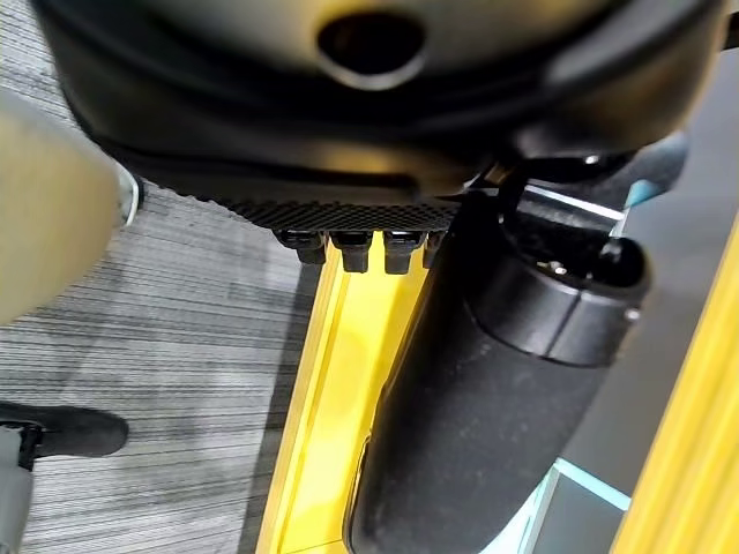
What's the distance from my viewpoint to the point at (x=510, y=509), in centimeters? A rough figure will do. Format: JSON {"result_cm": 8}
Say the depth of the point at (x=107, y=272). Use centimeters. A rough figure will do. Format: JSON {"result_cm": 49}
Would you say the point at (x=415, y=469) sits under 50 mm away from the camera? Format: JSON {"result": false}
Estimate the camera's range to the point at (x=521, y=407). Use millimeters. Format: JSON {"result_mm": 71}
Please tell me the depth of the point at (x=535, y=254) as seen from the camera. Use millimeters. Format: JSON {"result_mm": 69}
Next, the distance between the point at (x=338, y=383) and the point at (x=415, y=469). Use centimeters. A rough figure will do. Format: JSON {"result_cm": 44}
